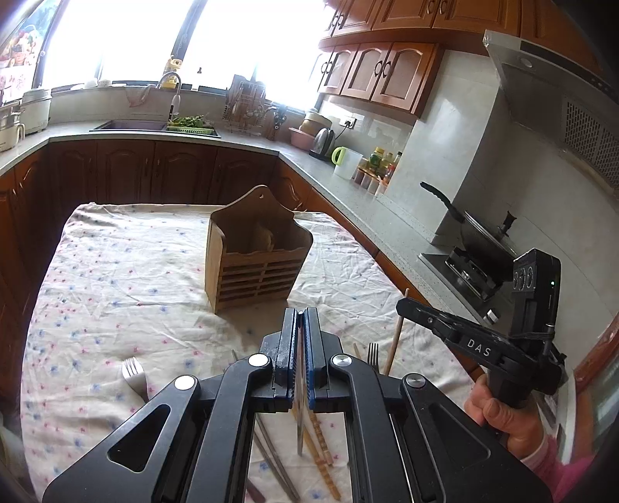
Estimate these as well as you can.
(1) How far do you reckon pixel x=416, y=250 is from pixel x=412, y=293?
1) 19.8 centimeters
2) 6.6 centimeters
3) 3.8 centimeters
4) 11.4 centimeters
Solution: 1)
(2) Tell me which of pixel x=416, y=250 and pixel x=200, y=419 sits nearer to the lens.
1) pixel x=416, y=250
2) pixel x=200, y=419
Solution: 2)
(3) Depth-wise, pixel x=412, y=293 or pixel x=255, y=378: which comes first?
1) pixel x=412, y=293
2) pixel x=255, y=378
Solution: 2)
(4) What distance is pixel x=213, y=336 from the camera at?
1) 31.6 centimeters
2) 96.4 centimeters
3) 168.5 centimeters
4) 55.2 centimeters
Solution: 1)
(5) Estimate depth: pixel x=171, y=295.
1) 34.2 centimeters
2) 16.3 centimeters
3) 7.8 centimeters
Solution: 1)
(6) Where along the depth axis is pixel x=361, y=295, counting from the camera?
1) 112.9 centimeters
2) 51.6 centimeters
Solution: 2)
